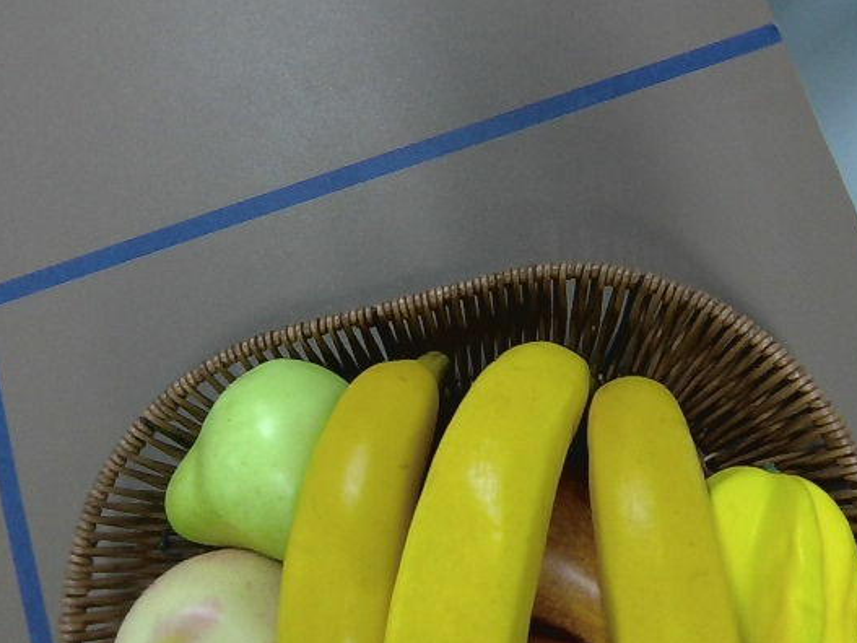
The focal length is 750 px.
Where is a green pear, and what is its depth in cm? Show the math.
Position in the image: (231, 490)
Opposite edges: (216, 546), (286, 358)
Span in pixels = √((286 − 216)² + (546 − 358)²) = 201 px
Actual span ≈ 7.4 cm
Distance = focal length × actual span / span in pixels = 750 × 7.4 / 201 = 27.6 cm
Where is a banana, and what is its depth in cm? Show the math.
Position in the image: (470, 564)
Opposite edges: (412, 523), (542, 553)
Span in pixels = √((542 − 412)² + (553 − 523)²) = 133 px
Actual span ≈ 3.7 cm
Distance = focal length × actual span / span in pixels = 750 × 3.7 / 133 = 20.9 cm
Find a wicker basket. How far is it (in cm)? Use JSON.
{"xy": [752, 406], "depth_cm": 28.7}
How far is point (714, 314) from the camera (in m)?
0.280
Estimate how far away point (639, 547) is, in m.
0.207
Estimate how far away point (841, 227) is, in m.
0.324
